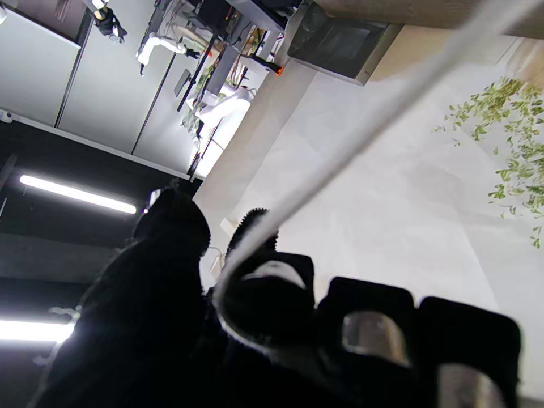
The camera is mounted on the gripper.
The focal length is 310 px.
the spot at (379,269) or the white shoelace located at (371,124) in front:
the spot at (379,269)
the spot at (321,110) distance to camera:
66.7 centimetres
depth margin the spot at (279,122) over the spot at (355,132):
15.5 centimetres
shallower of the spot at (501,218) and the spot at (274,164):
the spot at (501,218)
camera depth of the spot at (416,124):
50.0 centimetres
